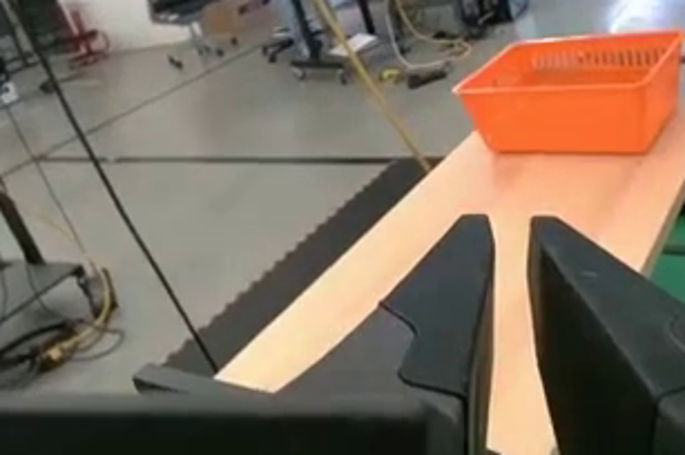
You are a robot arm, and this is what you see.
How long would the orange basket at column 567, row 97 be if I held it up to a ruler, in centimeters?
16.3 cm

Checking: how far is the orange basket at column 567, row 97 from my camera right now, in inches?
20.1 in

